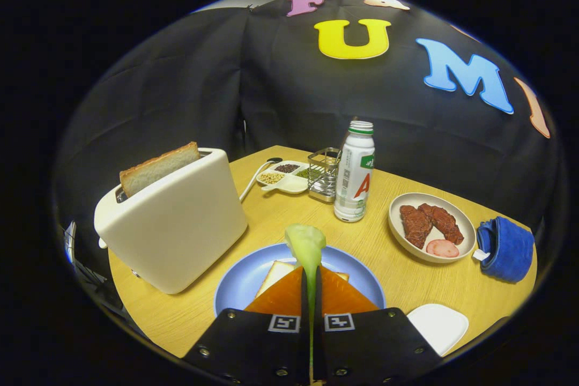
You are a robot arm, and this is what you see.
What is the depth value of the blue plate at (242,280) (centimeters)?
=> Its depth is about 20.6 centimeters.
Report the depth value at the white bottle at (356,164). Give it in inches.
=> The camera is 10.4 inches from the white bottle at (356,164).
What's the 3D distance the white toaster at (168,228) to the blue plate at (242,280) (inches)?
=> About 5.2 inches apart.
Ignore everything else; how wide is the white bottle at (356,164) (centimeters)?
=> Around 5.7 centimeters across.
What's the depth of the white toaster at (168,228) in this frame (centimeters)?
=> That's 14.8 centimeters.
